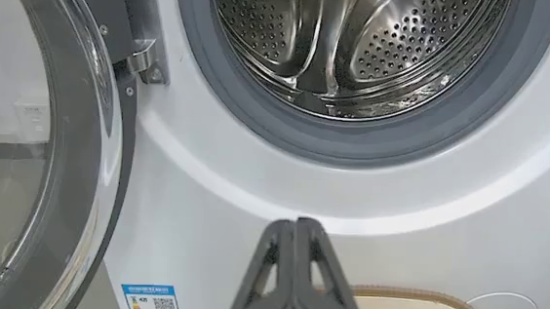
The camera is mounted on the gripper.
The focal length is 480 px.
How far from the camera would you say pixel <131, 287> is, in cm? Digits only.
61.2

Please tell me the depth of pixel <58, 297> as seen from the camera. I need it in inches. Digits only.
12.2

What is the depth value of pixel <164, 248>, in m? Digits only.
0.571

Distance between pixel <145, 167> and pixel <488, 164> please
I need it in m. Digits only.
0.362

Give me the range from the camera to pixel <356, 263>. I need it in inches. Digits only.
21.8

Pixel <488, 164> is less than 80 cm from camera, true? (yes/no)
yes

